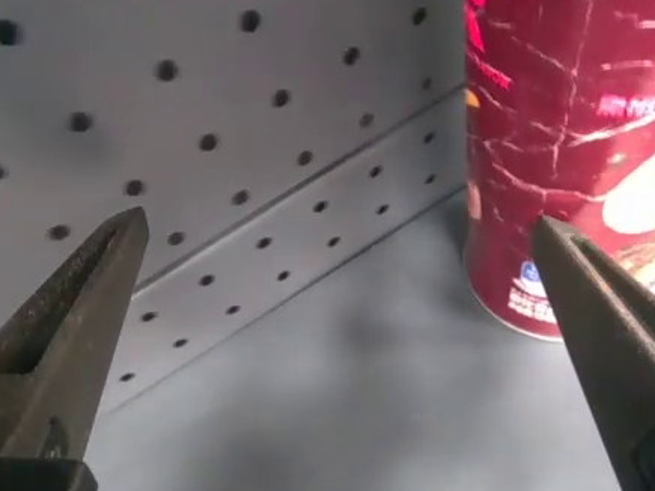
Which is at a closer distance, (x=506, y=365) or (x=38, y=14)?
(x=38, y=14)

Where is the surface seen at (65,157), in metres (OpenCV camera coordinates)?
(-0.065, -0.022, 0.118)

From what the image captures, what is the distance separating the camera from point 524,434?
16.7 cm

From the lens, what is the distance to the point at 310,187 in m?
0.171

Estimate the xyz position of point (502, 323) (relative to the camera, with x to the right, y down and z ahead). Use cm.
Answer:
(6.6, 2.9, 18.9)

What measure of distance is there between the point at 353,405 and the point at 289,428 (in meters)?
0.025

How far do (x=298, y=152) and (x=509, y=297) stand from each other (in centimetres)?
8.8

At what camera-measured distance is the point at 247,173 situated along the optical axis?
15.3cm

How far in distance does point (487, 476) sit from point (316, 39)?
0.475 feet

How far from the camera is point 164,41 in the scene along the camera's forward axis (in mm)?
114

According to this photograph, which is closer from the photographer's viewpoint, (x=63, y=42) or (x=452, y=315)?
(x=63, y=42)

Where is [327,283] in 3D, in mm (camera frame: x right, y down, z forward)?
(0, 16, 209)

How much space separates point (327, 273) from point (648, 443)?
0.458ft

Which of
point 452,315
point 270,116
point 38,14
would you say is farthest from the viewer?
point 452,315

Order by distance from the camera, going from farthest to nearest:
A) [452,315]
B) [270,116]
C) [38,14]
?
[452,315], [270,116], [38,14]

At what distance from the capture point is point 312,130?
0.510 ft

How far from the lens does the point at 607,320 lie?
3.81 inches

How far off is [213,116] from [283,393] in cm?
10.7

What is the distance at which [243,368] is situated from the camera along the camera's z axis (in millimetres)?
195

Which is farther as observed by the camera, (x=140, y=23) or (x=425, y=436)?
(x=425, y=436)

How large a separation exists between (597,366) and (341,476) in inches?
3.93

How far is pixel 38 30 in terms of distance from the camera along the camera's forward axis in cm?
9.8

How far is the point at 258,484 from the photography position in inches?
6.68
